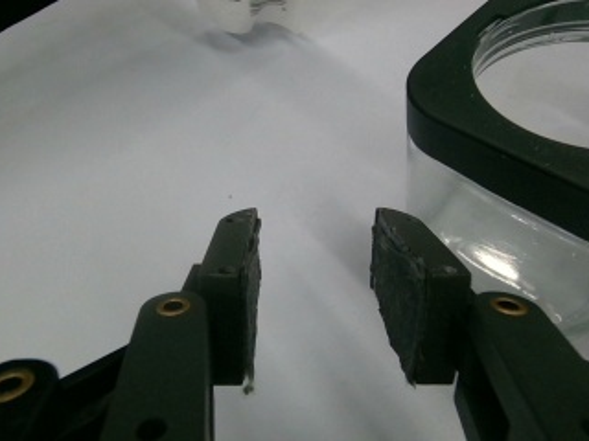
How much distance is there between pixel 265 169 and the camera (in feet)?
0.683

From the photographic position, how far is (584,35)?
0.116 meters

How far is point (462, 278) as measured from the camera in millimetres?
71

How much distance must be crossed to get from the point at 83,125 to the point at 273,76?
0.133m

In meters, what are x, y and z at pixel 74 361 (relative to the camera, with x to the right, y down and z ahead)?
(-0.097, 0.062, 0.173)

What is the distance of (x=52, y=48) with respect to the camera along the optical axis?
337mm

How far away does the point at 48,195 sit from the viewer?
9.27 inches

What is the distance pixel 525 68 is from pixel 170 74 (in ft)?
0.714

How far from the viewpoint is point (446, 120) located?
9.4 cm

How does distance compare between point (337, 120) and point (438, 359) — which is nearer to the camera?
point (438, 359)

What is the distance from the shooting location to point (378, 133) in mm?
206

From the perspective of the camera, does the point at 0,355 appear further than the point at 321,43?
No

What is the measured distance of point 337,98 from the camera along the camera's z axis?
0.226 m

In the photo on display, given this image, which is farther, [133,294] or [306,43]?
[306,43]

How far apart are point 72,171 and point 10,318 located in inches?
3.66

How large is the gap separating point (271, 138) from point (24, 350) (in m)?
0.159

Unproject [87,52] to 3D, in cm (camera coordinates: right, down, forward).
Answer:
(-16.8, -13.7, 31.9)

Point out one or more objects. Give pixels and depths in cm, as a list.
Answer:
- jar (558, 173): 8.0 cm
